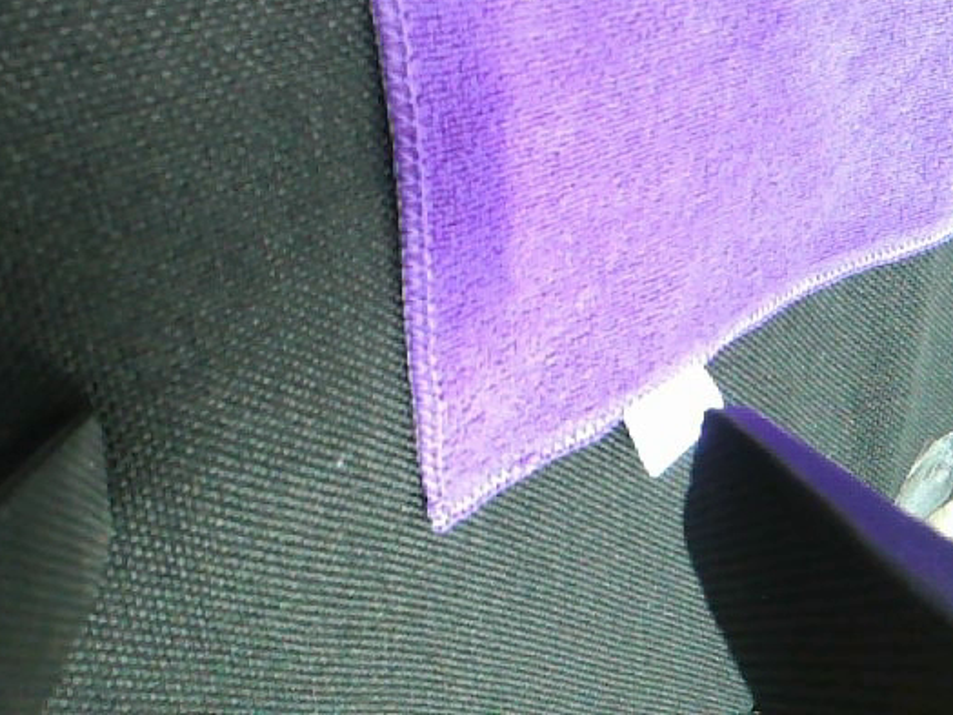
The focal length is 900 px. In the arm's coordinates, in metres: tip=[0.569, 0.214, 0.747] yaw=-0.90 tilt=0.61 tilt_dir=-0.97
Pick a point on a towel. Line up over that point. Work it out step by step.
Towel: pixel (679, 64)
Spot straight below the gripper: (294, 382)
Gap right in the image ≈ 0.089 m
Gap up in the image ≈ 0.040 m
Image right, in the arm's axes = (cos(yaw), sin(yaw)) = (cos(-0.90), sin(-0.90)) = (0.622, -0.783)
Image up, in the arm's axes = (-sin(yaw), cos(yaw)) = (0.783, 0.622)
Move = gap right * image right + gap up * image up = 0.089 * (0.622, -0.783) + 0.040 * (0.783, 0.622) = (0.087, -0.045) m
Goal = tip + move = (0.569, 0.214) + (0.087, -0.045) = (0.656, 0.169) m
Distance to move = sqrt(0.087^2 + (-0.045)^2) = 0.098 m
Already lined up (within 0.02 m)? 0.098 >= 0.02, so no
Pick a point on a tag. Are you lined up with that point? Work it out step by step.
Tag: pixel (662, 422)
Spot straight below the gripper: (294, 382)
Gap right in the image ≈ 0.098 m
Gap up in the image ≈ -0.045 m
Image right, in the arm's axes = (cos(yaw), sin(yaw)) = (cos(-0.90), sin(-0.90)) = (0.622, -0.783)
Image up, in the arm's axes = (-sin(yaw), cos(yaw)) = (0.783, 0.622)
Move = gap right * image right + gap up * image up = 0.098 * (0.622, -0.783) + (-0.045) * (0.783, 0.622) = (0.026, -0.105) m
Goal = tip + move = (0.569, 0.214) + (0.026, -0.105) = (0.595, 0.109) m
Distance to move = sqrt(0.026^2 + (-0.105)^2) = 0.108 m
Lined up (within 0.02 m)? 0.108 >= 0.02, so no
